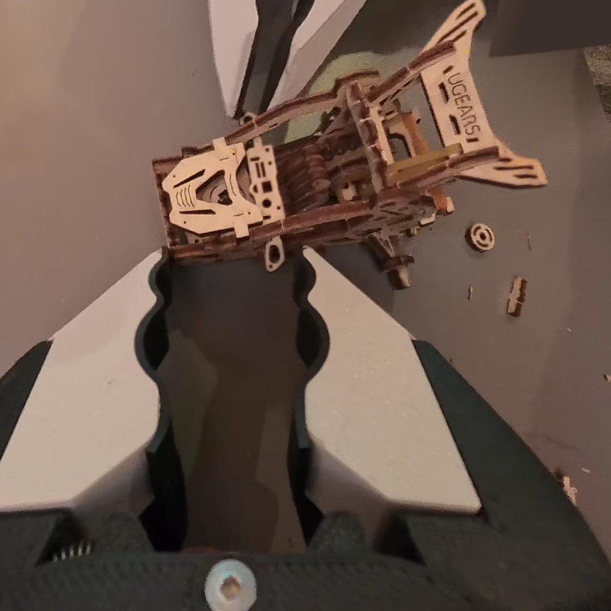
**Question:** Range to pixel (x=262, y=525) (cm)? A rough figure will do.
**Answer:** 14 centimeters, roughly.

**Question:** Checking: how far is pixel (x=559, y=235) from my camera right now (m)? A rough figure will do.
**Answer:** Its depth is about 0.24 meters.

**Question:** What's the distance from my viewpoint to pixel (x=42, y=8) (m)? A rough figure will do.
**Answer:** It's roughly 0.15 meters from the lens.

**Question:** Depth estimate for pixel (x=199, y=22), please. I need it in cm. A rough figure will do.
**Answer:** Somewhere near 18 centimeters.

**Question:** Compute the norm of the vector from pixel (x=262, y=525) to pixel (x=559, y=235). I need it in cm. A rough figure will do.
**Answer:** Approximately 20 centimeters.

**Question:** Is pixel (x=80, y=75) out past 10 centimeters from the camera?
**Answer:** Yep.

